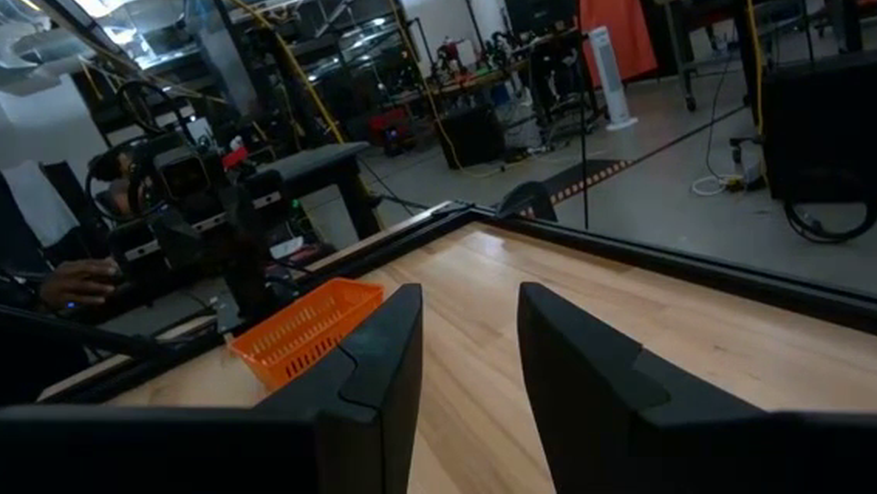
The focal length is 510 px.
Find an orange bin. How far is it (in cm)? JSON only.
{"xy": [285, 333], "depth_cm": 59.9}
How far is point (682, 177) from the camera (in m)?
2.889
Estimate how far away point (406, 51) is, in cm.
511.5
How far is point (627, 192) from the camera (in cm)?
299.6
